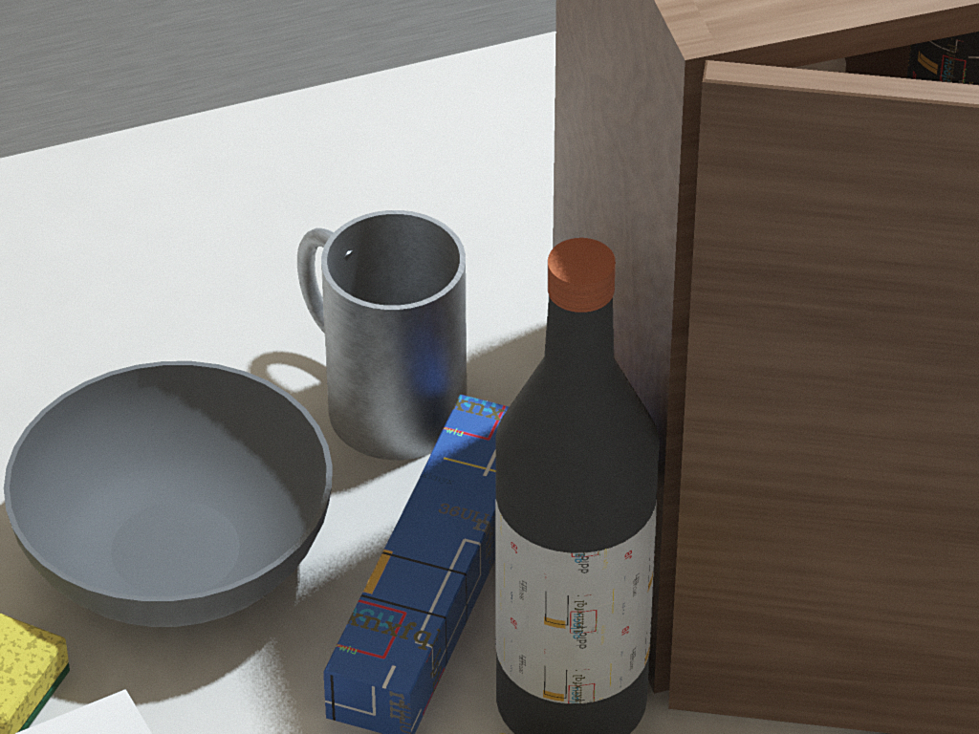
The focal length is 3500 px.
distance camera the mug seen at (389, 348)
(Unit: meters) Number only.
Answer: 1.81
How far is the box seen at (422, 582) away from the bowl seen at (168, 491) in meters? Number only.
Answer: 0.17
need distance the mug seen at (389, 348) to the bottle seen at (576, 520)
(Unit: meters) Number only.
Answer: 0.24
